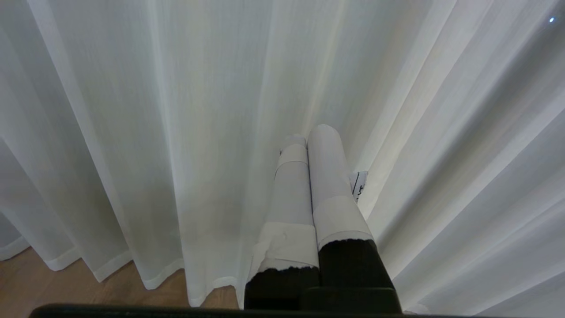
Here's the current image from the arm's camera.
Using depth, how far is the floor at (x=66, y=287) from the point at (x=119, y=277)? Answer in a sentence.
A straight line from the floor at (x=66, y=287) to the point at (x=119, y=277) would be 16.6cm long.
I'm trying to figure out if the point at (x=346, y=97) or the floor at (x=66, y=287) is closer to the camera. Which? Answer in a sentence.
Between the point at (x=346, y=97) and the floor at (x=66, y=287), the lens is nearest to the point at (x=346, y=97).
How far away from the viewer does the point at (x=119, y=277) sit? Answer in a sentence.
The distance from the camera to the point at (x=119, y=277) is 98.9cm.
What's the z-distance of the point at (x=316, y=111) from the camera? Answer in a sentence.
In this image, the depth of the point at (x=316, y=111) is roughly 50.5cm.
